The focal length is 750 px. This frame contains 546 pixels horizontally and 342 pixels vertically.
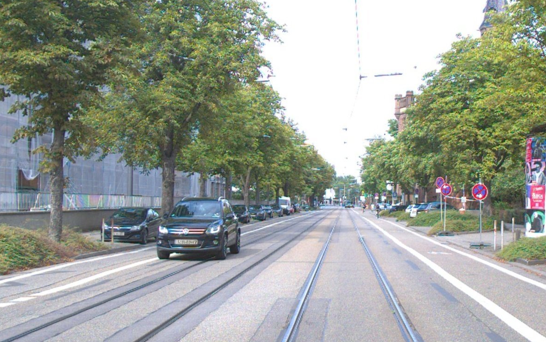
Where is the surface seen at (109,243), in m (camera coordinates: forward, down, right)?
(28.38, 2.58, -6.00)

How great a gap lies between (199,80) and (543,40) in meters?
15.4

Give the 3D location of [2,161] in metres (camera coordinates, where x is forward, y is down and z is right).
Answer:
(45.74, -0.53, -15.76)

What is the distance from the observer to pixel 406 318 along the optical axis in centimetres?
1004

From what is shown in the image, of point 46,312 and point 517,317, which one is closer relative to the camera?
point 517,317

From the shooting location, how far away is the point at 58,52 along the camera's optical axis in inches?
814

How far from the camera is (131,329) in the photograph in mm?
9094

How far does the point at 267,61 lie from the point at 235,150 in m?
21.4

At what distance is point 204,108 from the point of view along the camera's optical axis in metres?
36.5

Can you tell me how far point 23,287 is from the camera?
14687mm

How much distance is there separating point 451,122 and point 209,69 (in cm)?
1448

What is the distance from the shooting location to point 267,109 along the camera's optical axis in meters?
64.8

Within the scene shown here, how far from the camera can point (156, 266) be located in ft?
59.7

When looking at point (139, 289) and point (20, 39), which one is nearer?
point (139, 289)

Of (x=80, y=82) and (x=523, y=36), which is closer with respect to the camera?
(x=80, y=82)

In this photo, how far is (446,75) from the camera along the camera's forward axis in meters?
42.1

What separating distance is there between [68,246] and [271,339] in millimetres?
15526

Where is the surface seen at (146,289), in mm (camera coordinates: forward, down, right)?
(13417, 1999, -2213)

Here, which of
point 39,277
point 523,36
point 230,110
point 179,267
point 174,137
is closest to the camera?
point 39,277

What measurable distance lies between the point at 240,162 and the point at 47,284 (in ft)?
133

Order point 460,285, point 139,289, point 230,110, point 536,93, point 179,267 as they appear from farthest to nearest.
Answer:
point 230,110, point 536,93, point 179,267, point 460,285, point 139,289

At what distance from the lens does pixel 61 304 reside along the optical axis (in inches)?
460

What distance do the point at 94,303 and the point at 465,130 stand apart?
109 ft
